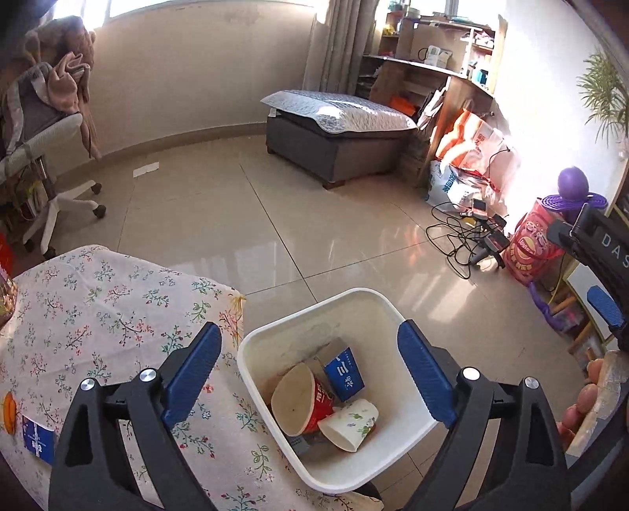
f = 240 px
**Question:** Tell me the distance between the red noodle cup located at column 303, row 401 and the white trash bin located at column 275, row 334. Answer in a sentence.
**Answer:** Taking depth into account, the red noodle cup located at column 303, row 401 and the white trash bin located at column 275, row 334 are 152 mm apart.

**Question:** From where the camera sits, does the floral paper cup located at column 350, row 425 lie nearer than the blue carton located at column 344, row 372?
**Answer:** Yes

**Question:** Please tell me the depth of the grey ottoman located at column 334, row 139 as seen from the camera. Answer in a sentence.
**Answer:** The picture puts the grey ottoman located at column 334, row 139 at a depth of 890 mm.

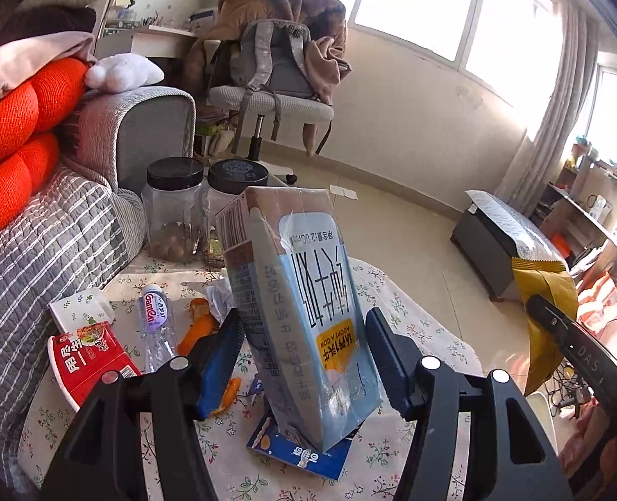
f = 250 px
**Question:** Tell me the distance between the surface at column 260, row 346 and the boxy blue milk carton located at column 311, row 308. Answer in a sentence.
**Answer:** Taking depth into account, the surface at column 260, row 346 and the boxy blue milk carton located at column 311, row 308 are 27 mm apart.

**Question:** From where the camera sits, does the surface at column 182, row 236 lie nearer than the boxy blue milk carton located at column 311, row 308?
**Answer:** No

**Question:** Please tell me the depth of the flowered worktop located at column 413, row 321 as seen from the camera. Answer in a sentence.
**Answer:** The picture puts the flowered worktop located at column 413, row 321 at a depth of 445 mm.

